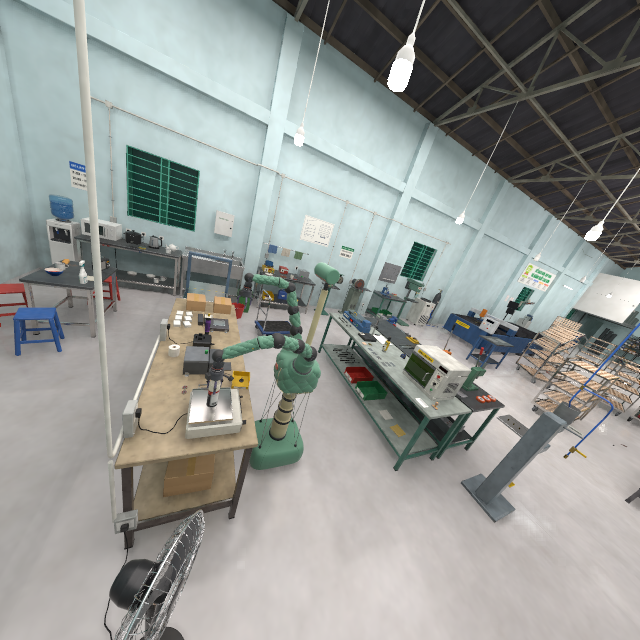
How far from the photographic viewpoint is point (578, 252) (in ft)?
36.03

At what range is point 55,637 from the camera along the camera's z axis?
112.0 cm

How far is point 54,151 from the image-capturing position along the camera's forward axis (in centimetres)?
369.7

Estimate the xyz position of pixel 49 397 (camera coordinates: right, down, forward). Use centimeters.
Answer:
(-256.7, 73.5, 215.4)

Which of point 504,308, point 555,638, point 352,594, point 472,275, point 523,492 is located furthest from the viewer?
point 504,308

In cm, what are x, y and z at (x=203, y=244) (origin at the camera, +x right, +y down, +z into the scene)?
(-260.7, -169.0, 508.0)

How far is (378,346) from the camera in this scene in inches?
133.03

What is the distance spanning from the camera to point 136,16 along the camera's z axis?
11.185 feet

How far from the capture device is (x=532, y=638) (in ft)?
5.33

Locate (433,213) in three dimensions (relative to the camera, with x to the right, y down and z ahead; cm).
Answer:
(350.7, -329.1, 701.5)

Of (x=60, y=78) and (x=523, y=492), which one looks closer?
(x=523, y=492)

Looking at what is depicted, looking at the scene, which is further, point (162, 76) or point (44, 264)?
point (44, 264)

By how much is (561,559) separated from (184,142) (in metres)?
7.69

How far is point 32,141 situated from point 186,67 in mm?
2691

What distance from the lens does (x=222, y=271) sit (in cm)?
490.9

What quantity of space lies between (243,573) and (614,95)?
9.67m

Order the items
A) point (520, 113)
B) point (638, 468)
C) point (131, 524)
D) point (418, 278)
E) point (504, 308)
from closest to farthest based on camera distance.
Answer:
point (131, 524) → point (638, 468) → point (520, 113) → point (418, 278) → point (504, 308)

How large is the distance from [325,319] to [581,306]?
17160 millimetres

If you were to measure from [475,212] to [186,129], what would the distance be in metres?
8.42

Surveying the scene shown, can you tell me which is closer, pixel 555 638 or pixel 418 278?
pixel 555 638

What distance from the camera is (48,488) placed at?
5.219 feet

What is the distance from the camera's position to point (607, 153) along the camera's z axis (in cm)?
594.0

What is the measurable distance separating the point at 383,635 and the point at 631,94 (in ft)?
31.01
